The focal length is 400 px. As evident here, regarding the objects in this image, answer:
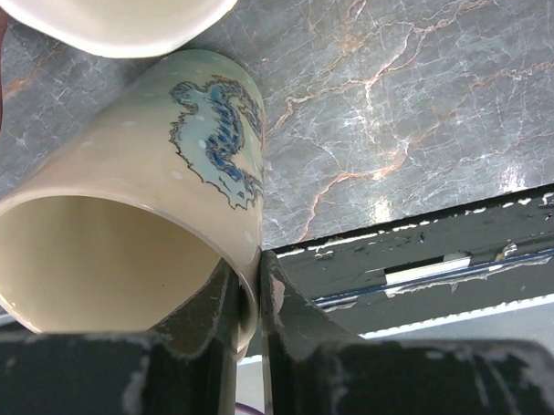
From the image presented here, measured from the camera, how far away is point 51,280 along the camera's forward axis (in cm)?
14.4

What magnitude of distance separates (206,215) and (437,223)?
9.46 inches

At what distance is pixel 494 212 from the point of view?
306 mm

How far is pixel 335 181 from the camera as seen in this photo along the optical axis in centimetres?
27.8

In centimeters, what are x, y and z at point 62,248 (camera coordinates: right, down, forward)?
(-8.6, 1.6, 15.2)

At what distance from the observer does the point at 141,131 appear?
0.408 ft

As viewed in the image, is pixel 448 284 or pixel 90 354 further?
pixel 448 284

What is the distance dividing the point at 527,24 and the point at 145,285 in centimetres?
25.0

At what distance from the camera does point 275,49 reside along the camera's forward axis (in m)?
0.22

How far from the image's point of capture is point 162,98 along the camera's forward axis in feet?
0.48

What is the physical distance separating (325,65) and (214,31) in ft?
0.22

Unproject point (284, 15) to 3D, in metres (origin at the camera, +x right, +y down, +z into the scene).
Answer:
(0.004, -0.104, 0.214)

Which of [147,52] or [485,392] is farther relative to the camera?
[147,52]

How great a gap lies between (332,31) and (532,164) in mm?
175

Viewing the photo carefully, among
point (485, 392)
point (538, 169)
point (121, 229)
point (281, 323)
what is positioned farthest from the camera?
point (538, 169)

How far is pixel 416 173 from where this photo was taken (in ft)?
0.92

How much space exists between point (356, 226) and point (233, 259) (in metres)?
0.20

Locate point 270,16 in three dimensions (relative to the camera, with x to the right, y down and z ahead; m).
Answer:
(-0.004, -0.103, 0.214)

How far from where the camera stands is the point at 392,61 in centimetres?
23.5

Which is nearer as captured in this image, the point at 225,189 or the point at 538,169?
the point at 225,189

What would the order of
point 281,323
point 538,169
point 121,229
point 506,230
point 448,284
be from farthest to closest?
1. point 448,284
2. point 506,230
3. point 538,169
4. point 121,229
5. point 281,323

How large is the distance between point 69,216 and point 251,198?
7.9cm

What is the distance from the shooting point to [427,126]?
26.1cm
